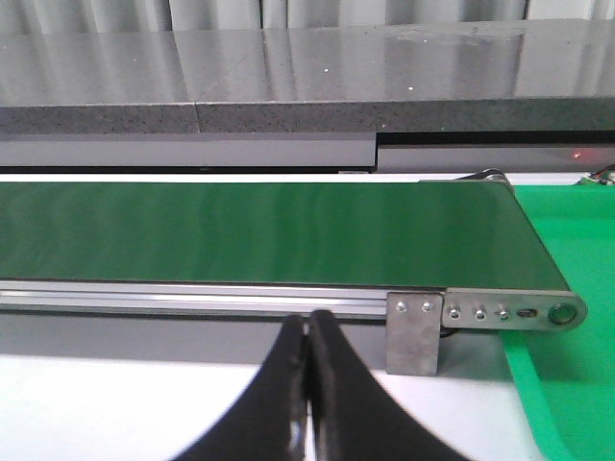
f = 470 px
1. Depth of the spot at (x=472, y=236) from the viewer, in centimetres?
33.9 centimetres
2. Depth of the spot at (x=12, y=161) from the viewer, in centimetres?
63.6 centimetres
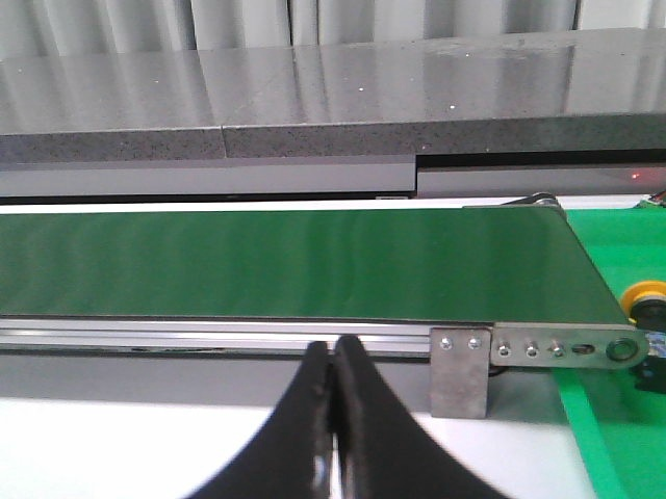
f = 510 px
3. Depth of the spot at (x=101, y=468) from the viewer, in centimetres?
30.9 centimetres
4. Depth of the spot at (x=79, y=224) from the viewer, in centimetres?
45.1 centimetres
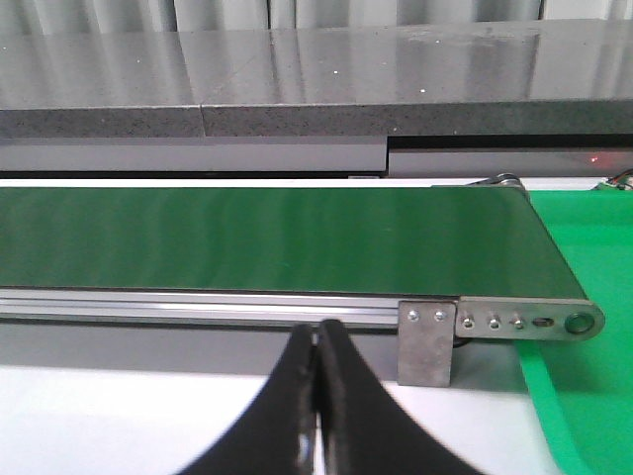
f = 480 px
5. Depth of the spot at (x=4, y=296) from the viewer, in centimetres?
33.1 centimetres
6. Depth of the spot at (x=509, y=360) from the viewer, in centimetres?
33.8 centimetres
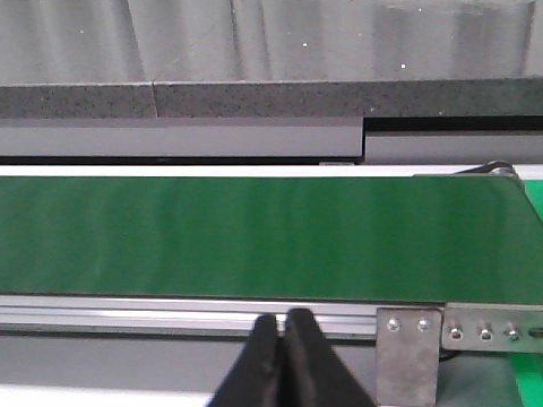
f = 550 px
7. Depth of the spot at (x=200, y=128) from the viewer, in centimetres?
61.3 centimetres
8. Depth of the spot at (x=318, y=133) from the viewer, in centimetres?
60.3 centimetres
